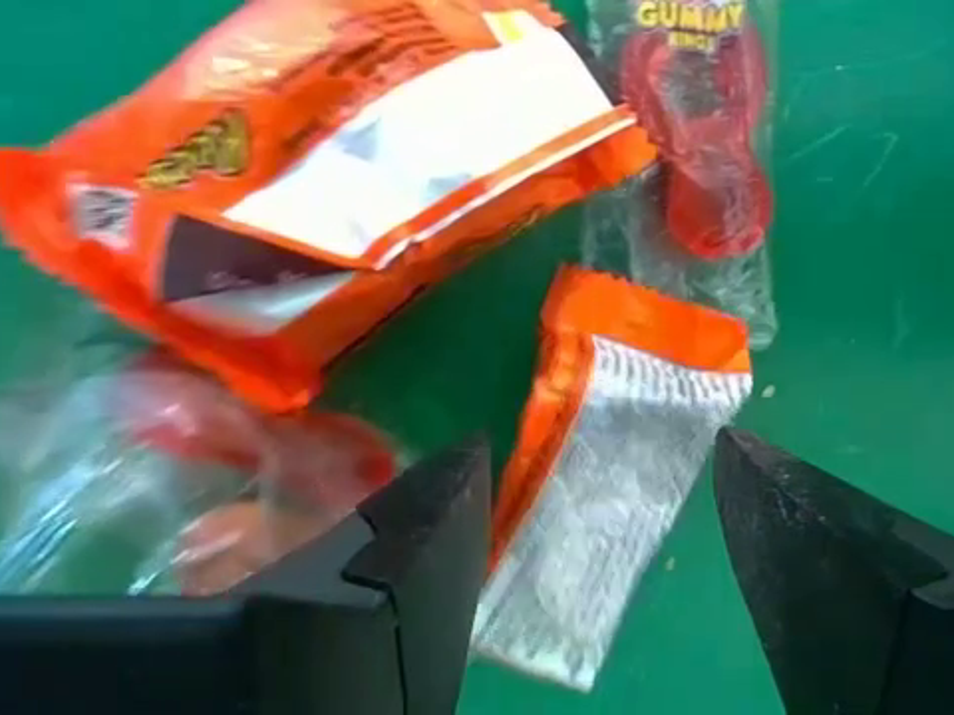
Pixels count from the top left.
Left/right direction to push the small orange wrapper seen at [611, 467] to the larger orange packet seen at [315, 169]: left.
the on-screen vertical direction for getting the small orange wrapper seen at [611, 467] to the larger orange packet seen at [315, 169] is up
